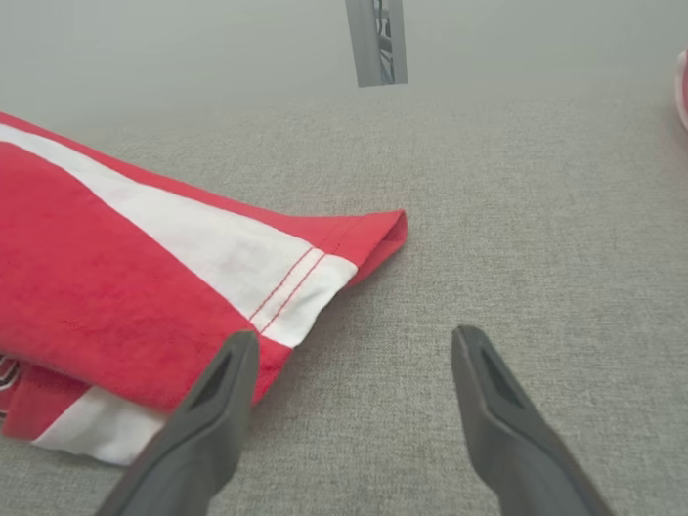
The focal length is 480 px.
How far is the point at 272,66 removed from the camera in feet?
2.277

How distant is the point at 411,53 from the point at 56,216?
1.972 feet

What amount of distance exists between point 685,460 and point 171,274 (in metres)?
0.154

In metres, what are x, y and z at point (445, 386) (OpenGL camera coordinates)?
(0.033, -0.042, -0.154)

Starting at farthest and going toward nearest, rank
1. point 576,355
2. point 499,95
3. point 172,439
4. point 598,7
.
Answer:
point 598,7
point 499,95
point 576,355
point 172,439

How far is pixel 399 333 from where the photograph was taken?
173mm

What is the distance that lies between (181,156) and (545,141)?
0.231 meters

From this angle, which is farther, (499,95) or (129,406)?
(499,95)

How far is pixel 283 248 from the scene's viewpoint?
15.8 cm

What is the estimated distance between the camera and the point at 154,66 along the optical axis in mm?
721

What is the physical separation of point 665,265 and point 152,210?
0.182m

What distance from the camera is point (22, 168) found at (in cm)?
15.1

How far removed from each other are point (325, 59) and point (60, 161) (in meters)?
0.572

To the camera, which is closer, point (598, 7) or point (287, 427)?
point (287, 427)

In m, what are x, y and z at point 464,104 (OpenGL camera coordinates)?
(0.080, 0.102, -0.330)

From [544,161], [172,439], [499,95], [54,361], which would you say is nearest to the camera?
[172,439]

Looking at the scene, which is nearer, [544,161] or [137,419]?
[137,419]

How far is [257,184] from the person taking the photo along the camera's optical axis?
0.279m

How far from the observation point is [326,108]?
360 millimetres

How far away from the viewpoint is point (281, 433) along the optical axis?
0.152m

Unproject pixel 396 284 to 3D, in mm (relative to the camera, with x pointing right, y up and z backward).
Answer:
(21, -11, -192)

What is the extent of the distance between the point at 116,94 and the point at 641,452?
2.682 feet

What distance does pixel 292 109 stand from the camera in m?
0.372
